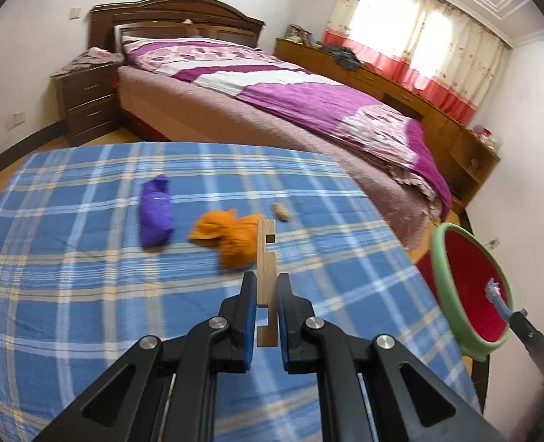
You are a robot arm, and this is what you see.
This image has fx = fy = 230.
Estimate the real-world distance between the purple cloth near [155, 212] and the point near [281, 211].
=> 135 millimetres
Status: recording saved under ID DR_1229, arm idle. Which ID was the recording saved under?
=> DR_1229
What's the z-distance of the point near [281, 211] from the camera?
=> 257 millimetres
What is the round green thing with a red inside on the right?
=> It looks like an open bin or bucket.
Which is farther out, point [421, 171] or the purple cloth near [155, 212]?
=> point [421, 171]
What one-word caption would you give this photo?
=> Bedroom
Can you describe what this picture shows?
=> A gripper reaches over a table with a blue checked cloth holding a few small items, with a bed and wooden furniture behind it.
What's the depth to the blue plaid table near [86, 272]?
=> 143 millimetres
